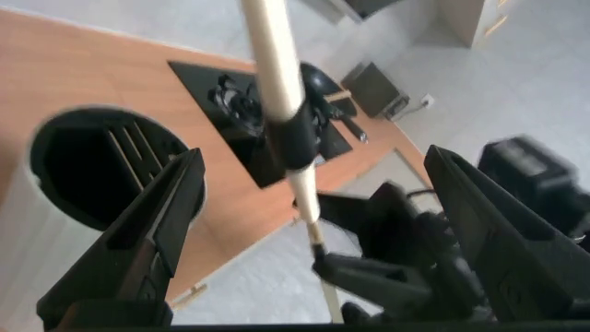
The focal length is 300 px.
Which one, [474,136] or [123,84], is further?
[474,136]

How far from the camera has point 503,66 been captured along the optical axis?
5.373 feet

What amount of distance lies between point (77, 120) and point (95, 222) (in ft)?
0.320

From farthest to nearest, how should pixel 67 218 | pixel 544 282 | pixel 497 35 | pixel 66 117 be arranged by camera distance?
pixel 497 35, pixel 66 117, pixel 67 218, pixel 544 282

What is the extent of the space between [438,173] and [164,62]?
0.844m

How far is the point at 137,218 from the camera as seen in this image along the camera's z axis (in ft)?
0.287

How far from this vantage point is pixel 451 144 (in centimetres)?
179.2

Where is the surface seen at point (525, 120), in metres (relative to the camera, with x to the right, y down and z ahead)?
(1.272, -0.259, 1.629)

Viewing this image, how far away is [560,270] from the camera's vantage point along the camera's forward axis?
0.066 m

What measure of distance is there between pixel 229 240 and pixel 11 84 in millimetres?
424

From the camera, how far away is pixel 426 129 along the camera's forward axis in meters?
1.864

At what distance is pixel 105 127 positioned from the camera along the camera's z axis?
0.274 meters

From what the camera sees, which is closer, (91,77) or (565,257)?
(565,257)

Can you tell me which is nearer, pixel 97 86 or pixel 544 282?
pixel 544 282

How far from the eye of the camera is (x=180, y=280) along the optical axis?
433 mm

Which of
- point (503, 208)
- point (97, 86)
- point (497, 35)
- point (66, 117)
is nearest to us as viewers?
point (503, 208)

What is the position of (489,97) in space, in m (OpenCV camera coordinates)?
(1.105, -0.399, 1.689)

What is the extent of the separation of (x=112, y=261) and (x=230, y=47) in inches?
38.14

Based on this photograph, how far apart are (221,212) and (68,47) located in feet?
1.498

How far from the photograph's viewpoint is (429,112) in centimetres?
184.1

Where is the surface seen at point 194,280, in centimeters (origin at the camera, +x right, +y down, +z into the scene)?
(-15.2, 17.2, 45.2)

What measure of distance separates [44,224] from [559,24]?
209.3 cm

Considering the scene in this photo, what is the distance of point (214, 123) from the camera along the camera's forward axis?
30.67 inches
